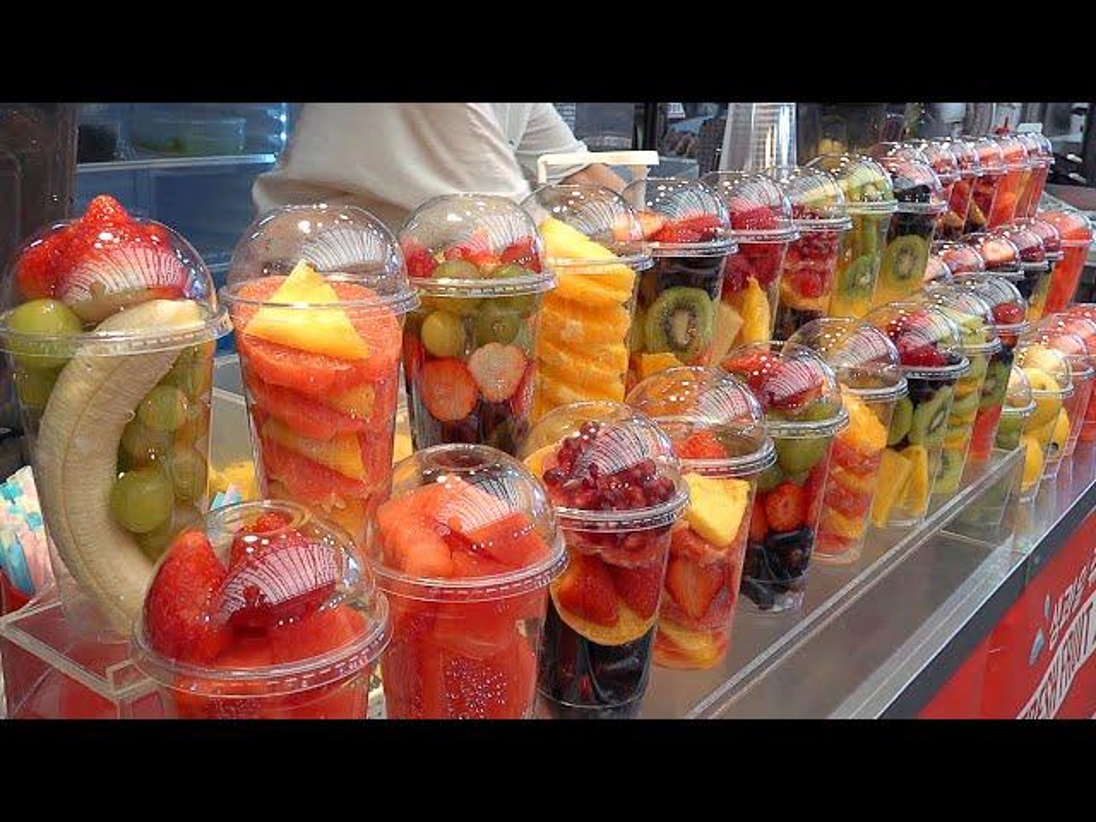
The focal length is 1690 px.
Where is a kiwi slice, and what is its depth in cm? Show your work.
Position in the image: (680, 322)
Opposite edges: (653, 353), (704, 291)
Size in the image = sqrt((704 - 653)**2 + (353 - 291)**2) = 80 px
Physical size ~ 4.6 cm
Depth = focal length * physical size / size in the image = 1690 * 4.6 / 80 = 97.2 cm
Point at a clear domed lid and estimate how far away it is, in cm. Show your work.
Position in the image: (262, 603)
Opposite edges: (142, 613), (382, 596)
Size in the image = sqrt((382 - 142)**2 + (613 - 596)**2) = 241 px
Physical size ~ 9.7 cm
Depth = focal length * physical size / size in the image = 1690 * 9.7 / 241 = 68.0 cm
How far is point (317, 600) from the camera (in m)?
0.682
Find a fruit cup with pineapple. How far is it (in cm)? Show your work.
Position in the image: (321, 353)
Opposite edges: (310, 206), (334, 521)
Size in the image = sqrt((334 - 310)**2 + (521 - 206)**2) = 316 px
Physical size ~ 14.8 cm
Depth = focal length * physical size / size in the image = 1690 * 14.8 / 316 = 79.2 cm
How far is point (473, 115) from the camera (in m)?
1.205
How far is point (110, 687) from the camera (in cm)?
74.8
